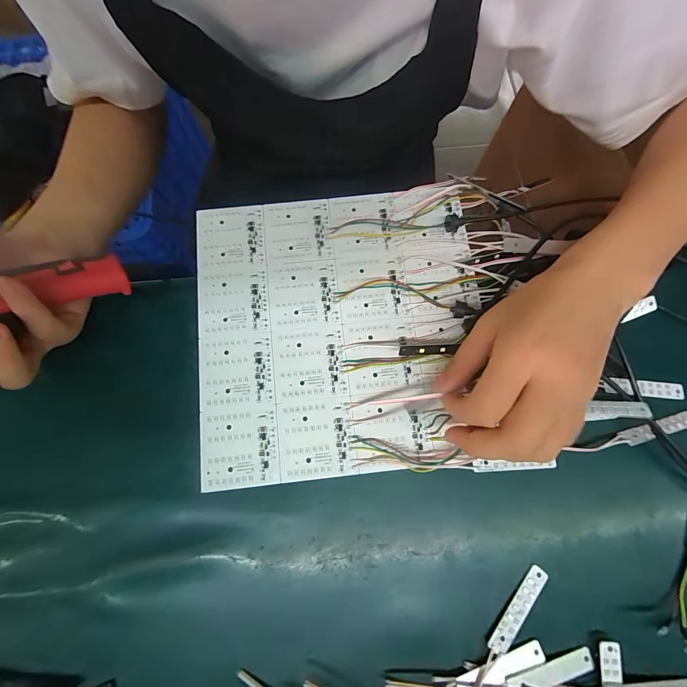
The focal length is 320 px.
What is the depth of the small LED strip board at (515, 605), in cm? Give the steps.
Edge pixels: (541, 568), (493, 654)
Physical size ≈ 6.6 cm
Apparent size = √((541 − 493)² + (654 − 568)²) = 98 px
Depth = focal length × physical size ÷ apparent size = 320 × 6.6 ÷ 98 = 21.6 cm
